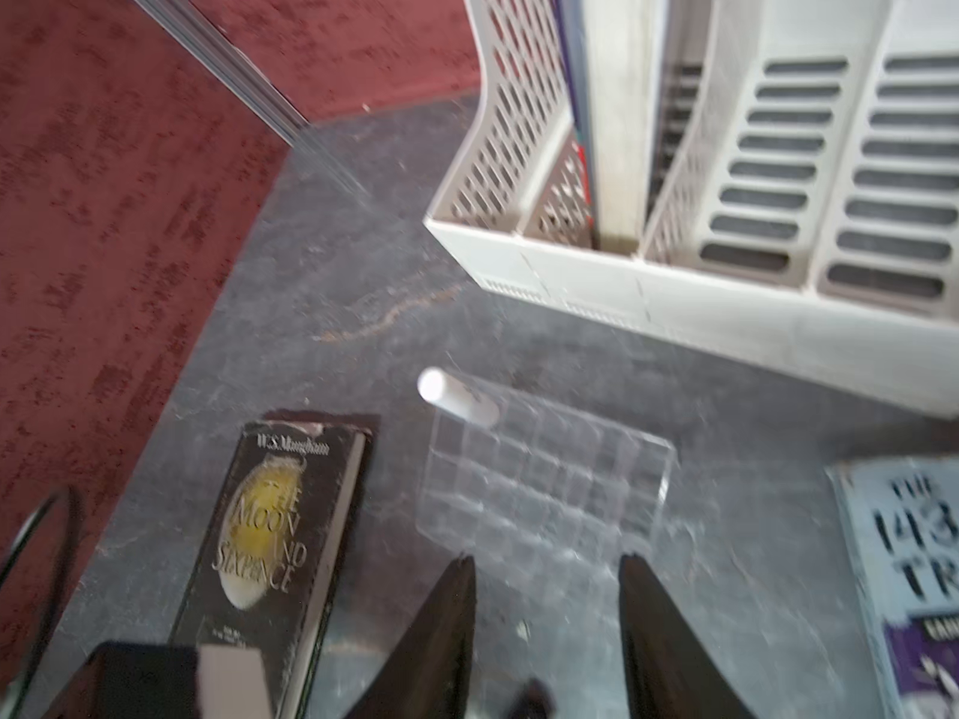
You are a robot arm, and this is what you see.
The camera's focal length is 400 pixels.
**Question:** Sideways adjustment for the white lipstick near (459, 395)?
**Answer:** From here, 1.9 in left.

**Question:** Please check if the fingers are aligned to the organizer near (544, 493) within 2 in. Return a boolean.
**Answer:** False

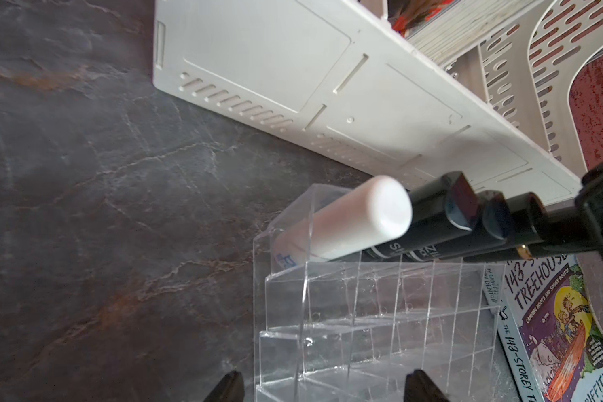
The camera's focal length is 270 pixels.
**Question:** Sideways adjustment for the pale blue Treehouse book near (560, 367)?
**Answer:** From here, 9.0 in right.

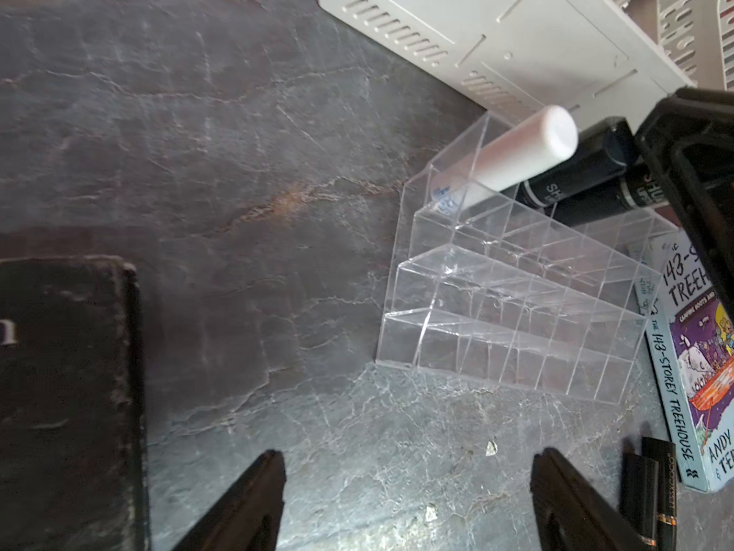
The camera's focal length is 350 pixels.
**Question:** Sideways adjustment for the organizer near (508, 325)?
**Answer:** From here, 2.5 in right.

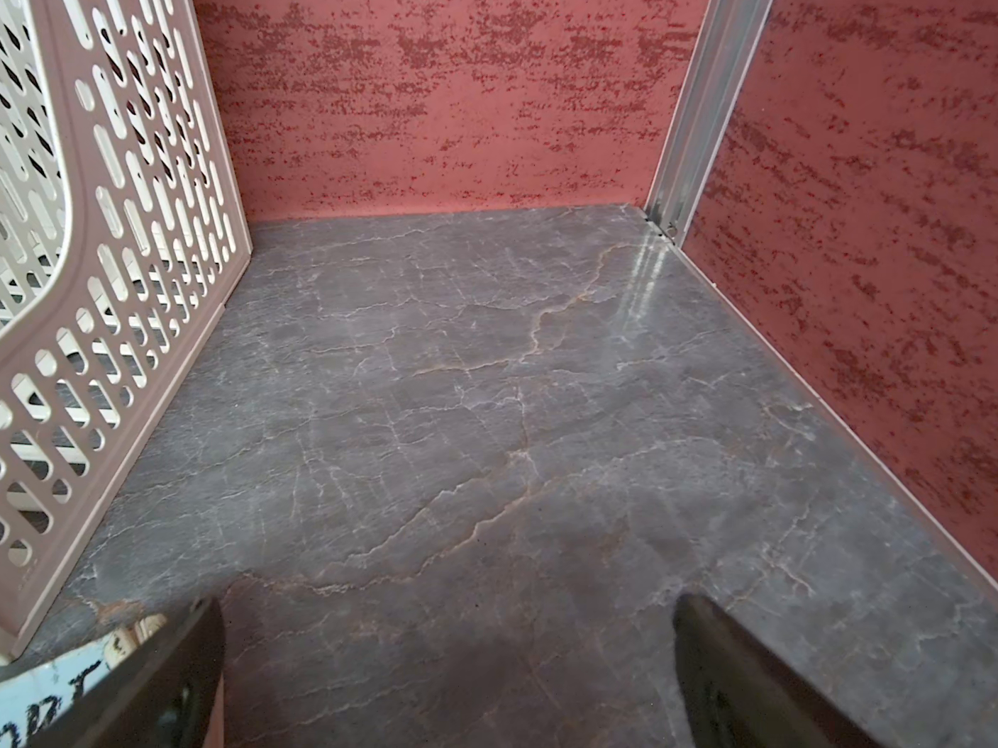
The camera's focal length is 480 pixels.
**Question:** Sideways adjustment for the blue book near (12, 720)?
**Answer:** From here, 4.7 in left.

